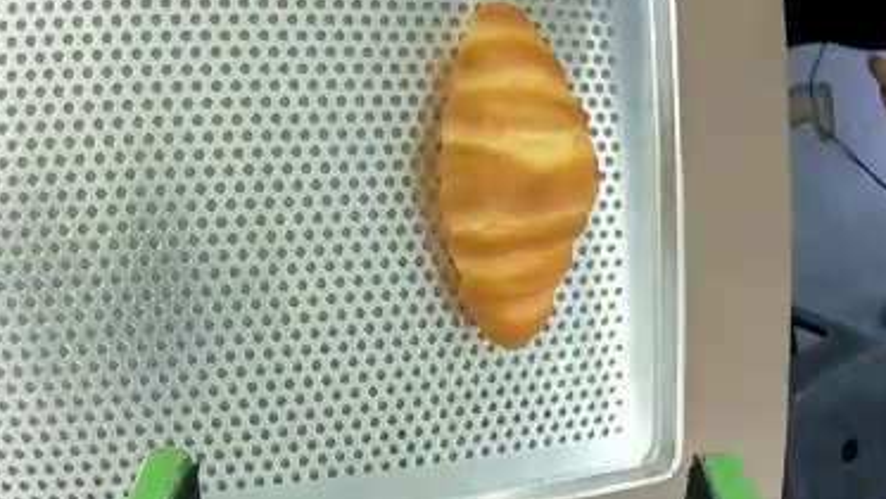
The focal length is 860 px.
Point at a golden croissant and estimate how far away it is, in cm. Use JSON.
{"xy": [511, 177], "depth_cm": 33.8}
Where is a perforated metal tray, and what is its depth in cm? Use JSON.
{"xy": [39, 188], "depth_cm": 32.0}
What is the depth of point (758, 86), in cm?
43.6
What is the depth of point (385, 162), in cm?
36.9
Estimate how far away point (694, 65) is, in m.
0.421
